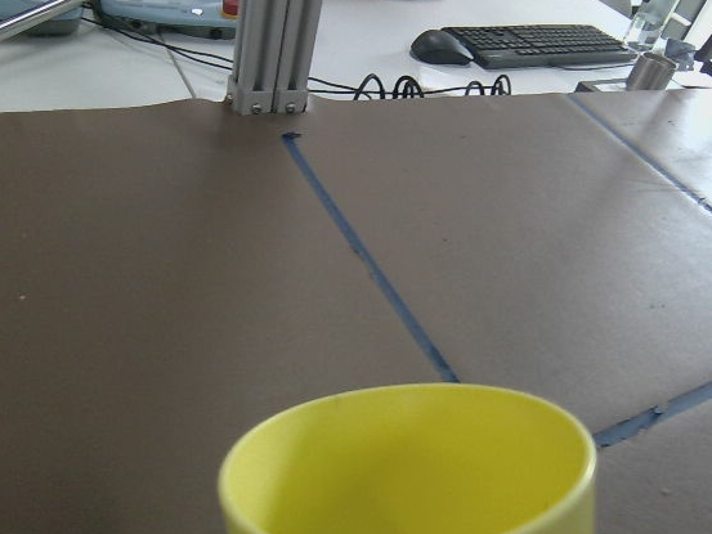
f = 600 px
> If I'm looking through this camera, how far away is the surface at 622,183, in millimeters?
Close to 603 millimeters.
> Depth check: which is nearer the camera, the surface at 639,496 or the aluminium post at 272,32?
The closer one is the surface at 639,496.
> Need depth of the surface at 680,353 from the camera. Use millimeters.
Somewhere near 423 millimeters.
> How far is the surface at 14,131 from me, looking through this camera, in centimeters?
I'd say 45.0 centimeters.
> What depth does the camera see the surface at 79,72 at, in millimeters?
Approximately 694 millimeters.
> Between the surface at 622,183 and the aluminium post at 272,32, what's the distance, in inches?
Looks like 14.6 inches.
